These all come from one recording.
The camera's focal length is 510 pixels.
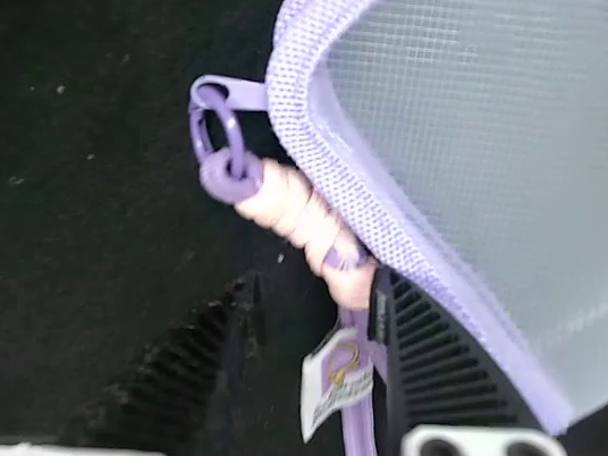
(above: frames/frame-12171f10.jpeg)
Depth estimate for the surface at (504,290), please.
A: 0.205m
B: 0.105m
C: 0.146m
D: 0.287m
C
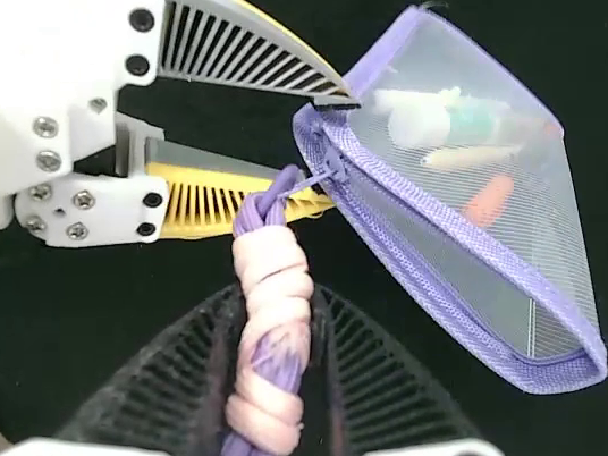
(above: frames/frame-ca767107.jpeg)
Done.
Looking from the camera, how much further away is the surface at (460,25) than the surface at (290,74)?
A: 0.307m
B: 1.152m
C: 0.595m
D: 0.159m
D
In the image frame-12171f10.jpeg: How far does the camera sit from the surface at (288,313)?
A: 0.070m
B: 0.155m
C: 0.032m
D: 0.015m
B
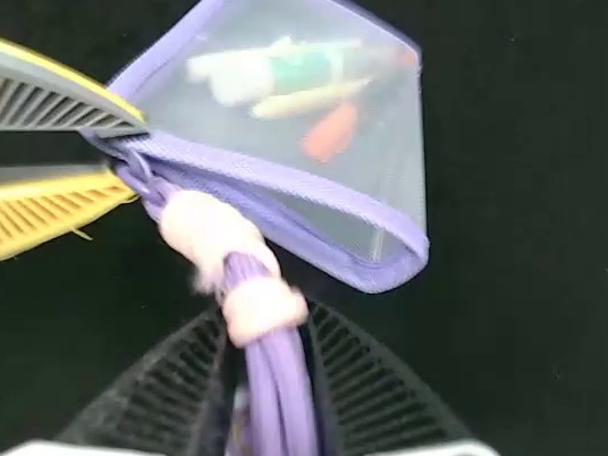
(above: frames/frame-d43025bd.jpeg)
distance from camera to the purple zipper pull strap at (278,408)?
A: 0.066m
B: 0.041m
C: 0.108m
C
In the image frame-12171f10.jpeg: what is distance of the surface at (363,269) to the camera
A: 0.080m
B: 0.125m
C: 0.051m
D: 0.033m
B
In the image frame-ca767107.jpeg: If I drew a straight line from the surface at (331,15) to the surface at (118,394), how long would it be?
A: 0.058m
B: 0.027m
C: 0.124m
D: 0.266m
D
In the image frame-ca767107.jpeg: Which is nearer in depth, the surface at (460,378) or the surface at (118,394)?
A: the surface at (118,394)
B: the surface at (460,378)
A
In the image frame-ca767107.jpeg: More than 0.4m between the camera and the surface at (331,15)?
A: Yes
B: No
B
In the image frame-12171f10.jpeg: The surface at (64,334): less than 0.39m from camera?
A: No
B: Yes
B
